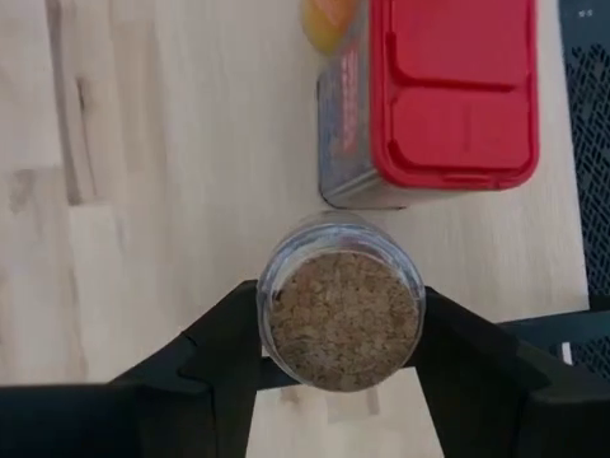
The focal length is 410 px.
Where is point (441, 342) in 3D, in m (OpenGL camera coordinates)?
(0.028, -0.023, -0.085)

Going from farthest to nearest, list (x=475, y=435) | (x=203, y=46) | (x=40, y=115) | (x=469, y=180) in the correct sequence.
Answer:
(x=40, y=115), (x=203, y=46), (x=469, y=180), (x=475, y=435)

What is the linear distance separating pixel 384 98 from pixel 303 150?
0.080 m

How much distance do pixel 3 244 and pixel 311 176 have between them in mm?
251

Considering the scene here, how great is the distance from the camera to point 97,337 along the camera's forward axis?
0.998 feet

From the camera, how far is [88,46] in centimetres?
31.0

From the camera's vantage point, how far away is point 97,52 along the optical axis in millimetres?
311

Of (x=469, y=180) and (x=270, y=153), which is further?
(x=270, y=153)

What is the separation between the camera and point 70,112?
1.004ft

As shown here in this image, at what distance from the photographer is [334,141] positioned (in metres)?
0.154

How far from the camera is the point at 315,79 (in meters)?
0.187

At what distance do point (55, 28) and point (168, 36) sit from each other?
7.66 inches

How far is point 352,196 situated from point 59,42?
0.286 meters

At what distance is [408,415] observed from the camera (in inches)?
13.55

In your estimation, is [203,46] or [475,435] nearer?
[475,435]

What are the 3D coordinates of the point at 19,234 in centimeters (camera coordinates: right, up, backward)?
(-21.0, -0.4, -29.7)

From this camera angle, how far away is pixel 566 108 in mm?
209

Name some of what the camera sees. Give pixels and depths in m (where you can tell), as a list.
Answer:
- red box (437, 94): 0.109 m
- small glass jar (343, 312)
